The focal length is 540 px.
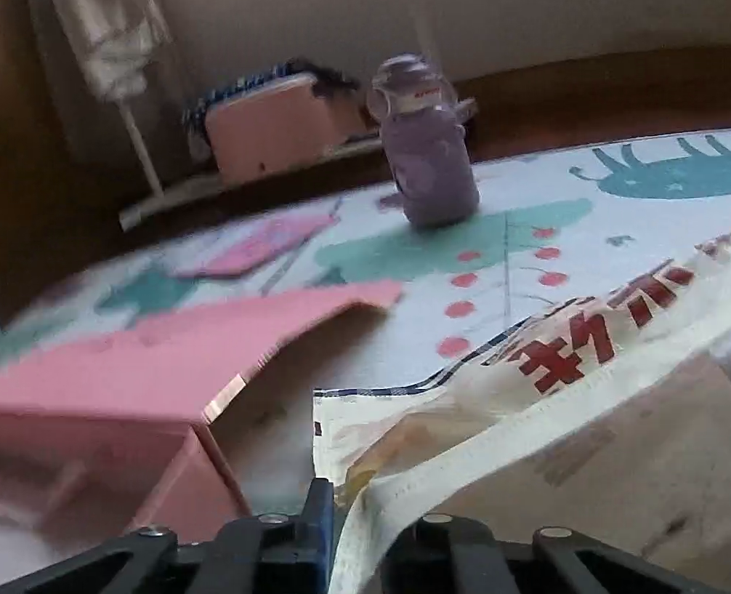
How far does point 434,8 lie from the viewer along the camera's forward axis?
1.295m

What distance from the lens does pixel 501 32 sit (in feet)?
4.209

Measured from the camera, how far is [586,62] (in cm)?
123.9

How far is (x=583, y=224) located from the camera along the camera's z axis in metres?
0.474

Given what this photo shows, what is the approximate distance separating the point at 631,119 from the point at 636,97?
0.839 feet

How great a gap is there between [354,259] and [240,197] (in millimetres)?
607

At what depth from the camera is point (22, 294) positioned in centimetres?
110.9

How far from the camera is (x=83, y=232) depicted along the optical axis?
140.1 cm

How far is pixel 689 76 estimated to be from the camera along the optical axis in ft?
3.708

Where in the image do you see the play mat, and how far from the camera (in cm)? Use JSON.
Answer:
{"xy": [610, 198], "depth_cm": 51.9}

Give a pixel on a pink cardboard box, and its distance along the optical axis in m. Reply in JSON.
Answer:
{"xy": [138, 387], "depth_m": 0.299}

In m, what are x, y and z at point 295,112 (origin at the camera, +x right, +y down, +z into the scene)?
(-0.131, -0.354, 0.991)

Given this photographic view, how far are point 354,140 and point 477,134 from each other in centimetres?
24.3

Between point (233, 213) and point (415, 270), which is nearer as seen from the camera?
point (415, 270)

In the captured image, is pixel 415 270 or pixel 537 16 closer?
pixel 415 270

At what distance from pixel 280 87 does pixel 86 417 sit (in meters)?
0.833

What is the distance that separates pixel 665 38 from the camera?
3.768ft

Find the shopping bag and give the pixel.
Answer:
[610,400]

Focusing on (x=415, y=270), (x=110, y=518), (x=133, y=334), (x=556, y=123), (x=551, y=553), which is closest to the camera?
(x=551, y=553)

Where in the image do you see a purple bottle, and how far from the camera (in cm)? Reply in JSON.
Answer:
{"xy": [425, 160], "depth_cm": 55.1}

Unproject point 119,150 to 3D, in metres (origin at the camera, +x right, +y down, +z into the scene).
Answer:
(-0.703, -0.439, 1.425)
